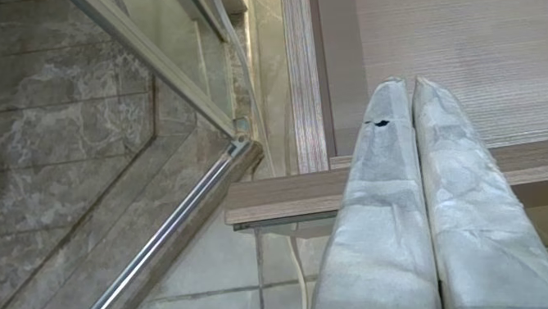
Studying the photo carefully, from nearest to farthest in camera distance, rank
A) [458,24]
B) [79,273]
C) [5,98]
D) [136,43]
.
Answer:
[136,43], [458,24], [79,273], [5,98]

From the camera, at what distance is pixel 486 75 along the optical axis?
0.411 meters

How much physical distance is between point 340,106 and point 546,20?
19.0 cm

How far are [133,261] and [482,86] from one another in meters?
0.437

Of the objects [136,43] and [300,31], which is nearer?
[300,31]

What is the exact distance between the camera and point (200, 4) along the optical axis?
1.977ft

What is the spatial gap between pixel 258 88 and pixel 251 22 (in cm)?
9.3

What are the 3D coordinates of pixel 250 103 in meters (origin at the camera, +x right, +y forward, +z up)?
(-0.031, 0.681, 0.063)

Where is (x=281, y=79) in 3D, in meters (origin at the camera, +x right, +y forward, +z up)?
(0.008, 0.692, 0.097)

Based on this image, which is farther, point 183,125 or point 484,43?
point 183,125

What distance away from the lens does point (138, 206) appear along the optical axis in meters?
0.667

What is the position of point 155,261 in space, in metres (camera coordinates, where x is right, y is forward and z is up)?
(-0.134, 0.644, -0.121)

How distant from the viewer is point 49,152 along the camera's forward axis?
2.306ft

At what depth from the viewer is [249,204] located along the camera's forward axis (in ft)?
0.709

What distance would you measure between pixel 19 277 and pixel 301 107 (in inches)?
19.99

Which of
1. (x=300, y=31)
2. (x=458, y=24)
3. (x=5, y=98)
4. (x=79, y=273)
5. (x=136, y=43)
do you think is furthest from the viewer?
(x=5, y=98)

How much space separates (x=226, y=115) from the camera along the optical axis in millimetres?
622

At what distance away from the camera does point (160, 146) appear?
2.257 ft

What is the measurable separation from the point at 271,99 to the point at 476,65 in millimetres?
343

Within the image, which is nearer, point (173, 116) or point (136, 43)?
point (136, 43)

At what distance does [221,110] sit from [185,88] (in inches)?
5.10

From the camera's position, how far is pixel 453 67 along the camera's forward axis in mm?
417

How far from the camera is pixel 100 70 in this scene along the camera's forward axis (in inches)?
28.62
